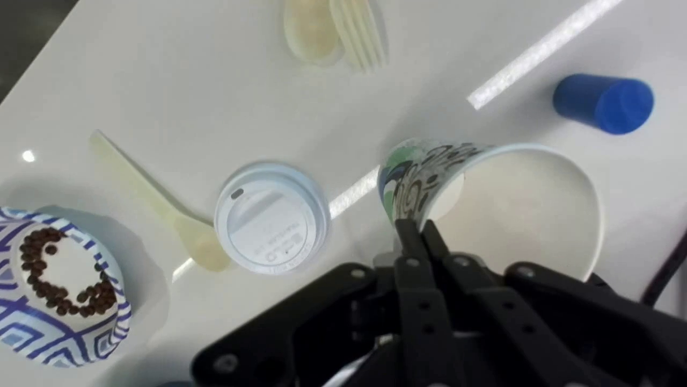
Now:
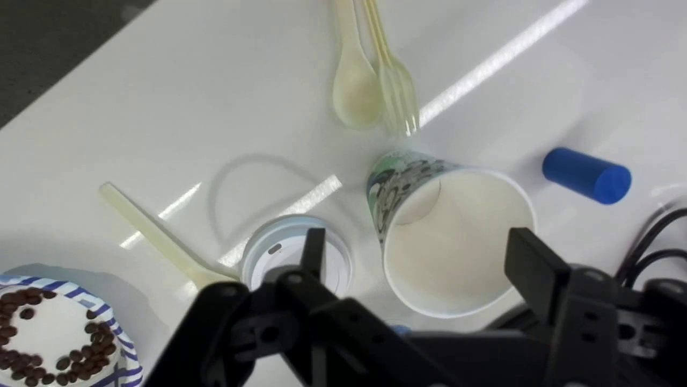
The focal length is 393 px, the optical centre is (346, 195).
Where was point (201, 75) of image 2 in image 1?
[160, 20]
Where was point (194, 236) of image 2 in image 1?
[174, 183]
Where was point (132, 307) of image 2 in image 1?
[131, 250]
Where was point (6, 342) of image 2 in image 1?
[40, 274]
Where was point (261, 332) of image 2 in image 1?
on the gripper
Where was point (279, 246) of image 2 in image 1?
[241, 191]
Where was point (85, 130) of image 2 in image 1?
[73, 82]
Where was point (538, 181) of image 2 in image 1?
[551, 120]
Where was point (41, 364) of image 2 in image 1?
[66, 296]
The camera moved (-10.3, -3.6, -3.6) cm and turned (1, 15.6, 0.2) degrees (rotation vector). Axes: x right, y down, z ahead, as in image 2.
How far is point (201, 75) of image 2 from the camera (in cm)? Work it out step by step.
Same point in image 1: (160, 20)
Lens distortion: small
Corrected for the turn = (160, 20) rotated by (-1, -15.6, -0.2) degrees = (7, -4)
Disparity in x = 7 - 201 = -194 px
Pixels from centre = 7 - 346 = -339 px
Depth = (focal length * move right - pixels from centre * move ahead) / disparity = (393 * (-10.3) - (-339) * (-3.6)) / (-194) = (-4047.9 - 1220.4) / (-194) = -5268.3 / (-194) = 27.2 cm
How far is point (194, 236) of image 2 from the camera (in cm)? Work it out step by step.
Same point in image 1: (174, 183)
Lens distortion: small
Corrected for the turn = (174, 183) rotated by (-1, -15.6, -0.2) degrees = (25, 189)
Disparity in x = 25 - 194 = -169 px
Pixels from centre = 25 - 346 = -321 px
Depth = (focal length * move right - pixels from centre * move ahead) / disparity = (393 * (-10.3) - (-321) * (-3.6)) / (-169) = (-4047.9 - 1155.6) / (-169) = -5203.5 / (-169) = 30.8 cm
